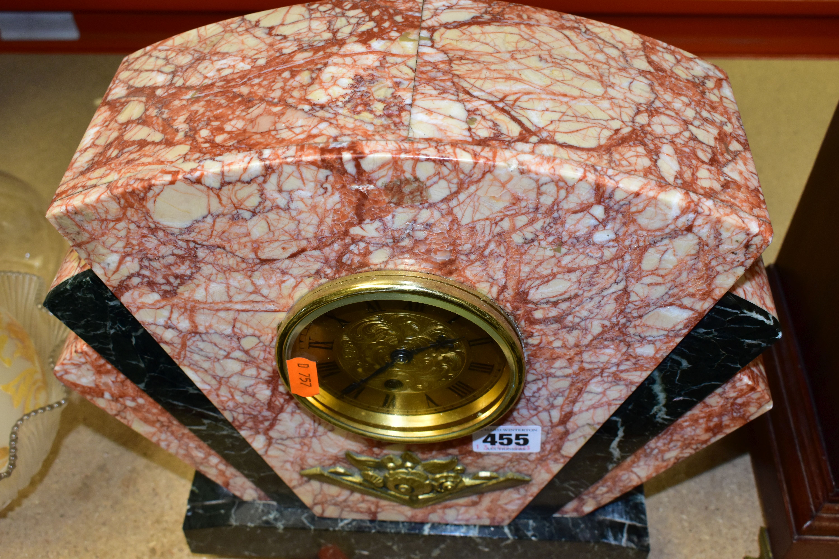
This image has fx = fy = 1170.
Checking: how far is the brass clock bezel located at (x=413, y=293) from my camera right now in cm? Approx. 55.7 cm
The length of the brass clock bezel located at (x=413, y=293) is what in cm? Approx. 12.3 cm
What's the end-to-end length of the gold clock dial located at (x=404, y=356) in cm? Approx. 12.8 cm
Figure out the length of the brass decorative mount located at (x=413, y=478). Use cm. Approx. 13.5 cm
